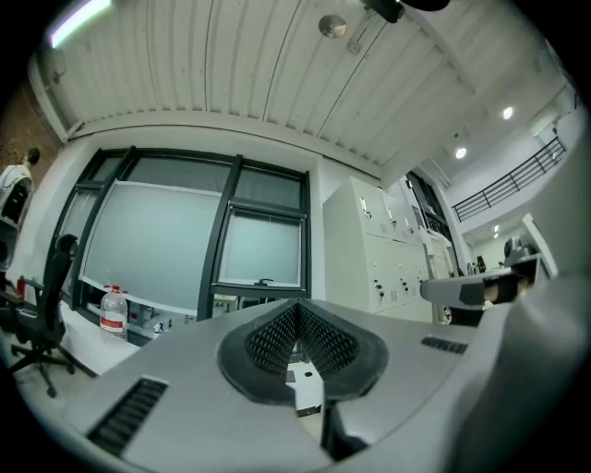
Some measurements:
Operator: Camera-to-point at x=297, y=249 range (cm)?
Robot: It's roughly 147 centimetres from the lens.
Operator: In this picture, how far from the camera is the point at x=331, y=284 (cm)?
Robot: About 94 centimetres.
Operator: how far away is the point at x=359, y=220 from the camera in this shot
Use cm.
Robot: Close to 78 centimetres.
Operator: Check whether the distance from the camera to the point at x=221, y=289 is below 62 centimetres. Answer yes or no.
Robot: no
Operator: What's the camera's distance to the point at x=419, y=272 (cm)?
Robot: That's 88 centimetres.
